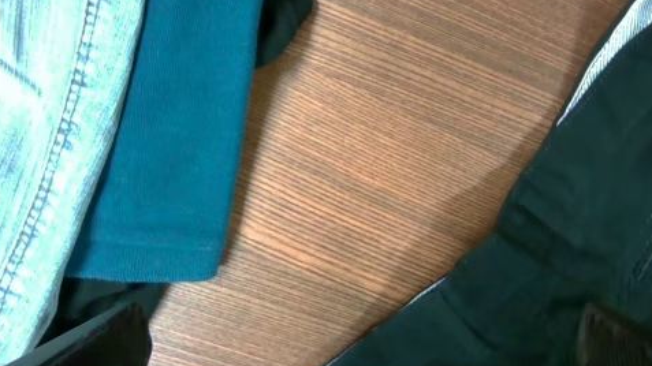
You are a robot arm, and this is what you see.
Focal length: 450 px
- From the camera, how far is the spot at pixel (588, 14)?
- 9 in.
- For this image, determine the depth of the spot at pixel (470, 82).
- 9 in.
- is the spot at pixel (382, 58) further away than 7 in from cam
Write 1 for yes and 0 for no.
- 1
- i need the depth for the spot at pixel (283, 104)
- 9 in.
